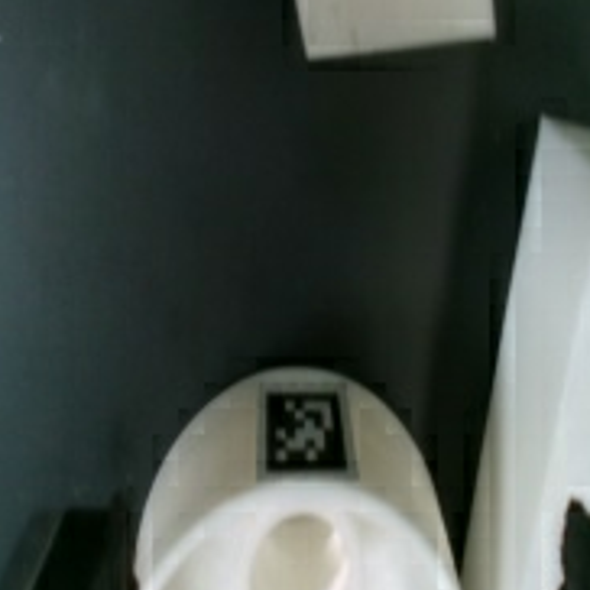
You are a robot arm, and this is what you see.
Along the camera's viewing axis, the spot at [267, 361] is 14.9 centimeters out.
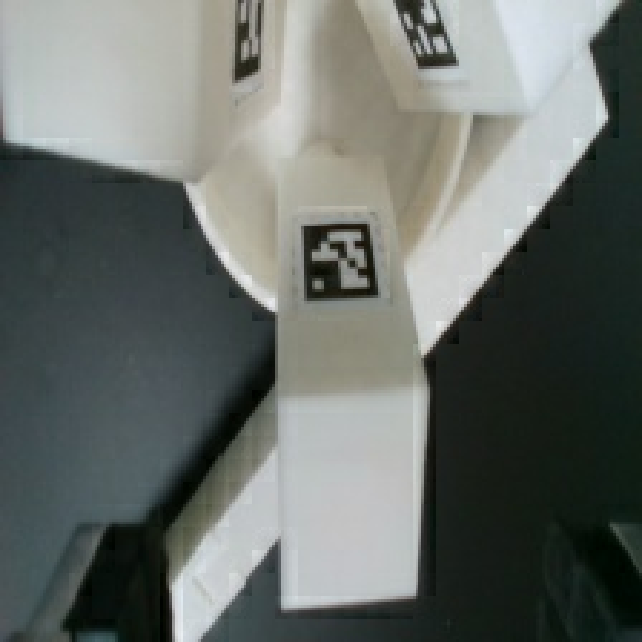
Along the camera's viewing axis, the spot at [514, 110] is 9.6 centimeters out.
